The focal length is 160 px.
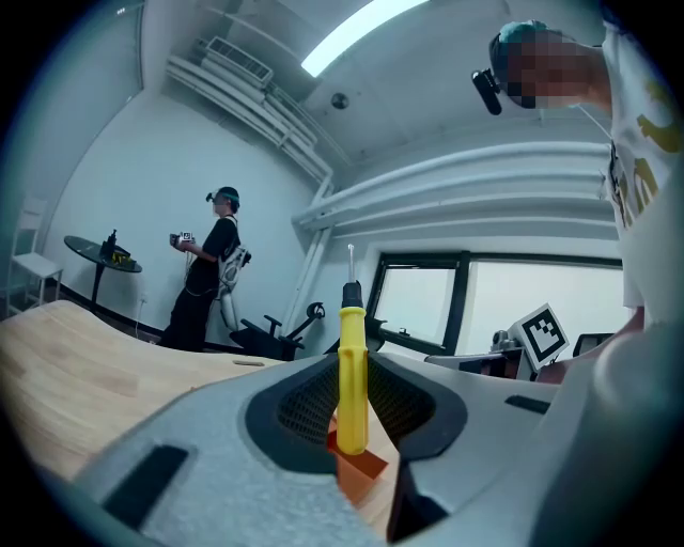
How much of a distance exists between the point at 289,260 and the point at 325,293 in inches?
29.39

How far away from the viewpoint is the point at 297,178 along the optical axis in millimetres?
2178

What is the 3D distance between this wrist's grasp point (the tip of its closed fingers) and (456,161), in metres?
1.166

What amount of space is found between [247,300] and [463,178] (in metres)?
2.425

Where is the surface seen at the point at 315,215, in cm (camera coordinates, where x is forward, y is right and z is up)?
(194.9, -38.5, 73.6)

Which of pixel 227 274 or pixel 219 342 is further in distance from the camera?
pixel 219 342

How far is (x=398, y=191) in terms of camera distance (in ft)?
4.068

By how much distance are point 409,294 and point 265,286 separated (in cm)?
173.5

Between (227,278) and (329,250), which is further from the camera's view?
(329,250)

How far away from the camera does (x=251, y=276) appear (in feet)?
6.028

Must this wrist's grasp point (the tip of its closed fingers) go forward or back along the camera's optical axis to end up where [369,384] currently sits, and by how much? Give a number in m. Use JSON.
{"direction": "back", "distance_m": 0.021}

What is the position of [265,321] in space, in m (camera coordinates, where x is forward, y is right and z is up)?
(1.971, -1.072, -0.631)

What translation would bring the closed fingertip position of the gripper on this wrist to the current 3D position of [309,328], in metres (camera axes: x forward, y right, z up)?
(1.779, -0.459, -0.618)

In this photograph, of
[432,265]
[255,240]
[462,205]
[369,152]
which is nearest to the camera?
[462,205]

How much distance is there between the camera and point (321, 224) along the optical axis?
204.5 cm

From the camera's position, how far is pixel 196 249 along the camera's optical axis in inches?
36.24

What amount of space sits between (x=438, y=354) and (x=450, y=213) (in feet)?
3.908

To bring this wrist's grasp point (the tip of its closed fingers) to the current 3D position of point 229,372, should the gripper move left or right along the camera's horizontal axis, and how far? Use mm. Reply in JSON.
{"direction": "left", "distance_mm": 357}

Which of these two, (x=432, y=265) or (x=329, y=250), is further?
(x=329, y=250)

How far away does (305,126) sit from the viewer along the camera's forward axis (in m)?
1.628

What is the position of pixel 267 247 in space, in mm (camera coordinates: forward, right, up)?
(1964, -1021, 342)

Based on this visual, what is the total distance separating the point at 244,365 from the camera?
45.0 centimetres

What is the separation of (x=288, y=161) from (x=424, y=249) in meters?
2.230

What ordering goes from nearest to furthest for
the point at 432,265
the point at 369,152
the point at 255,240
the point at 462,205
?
the point at 462,205 → the point at 432,265 → the point at 255,240 → the point at 369,152

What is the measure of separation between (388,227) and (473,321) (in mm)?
1205

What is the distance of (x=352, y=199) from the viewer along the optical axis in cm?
142.3

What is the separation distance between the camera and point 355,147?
6.904ft
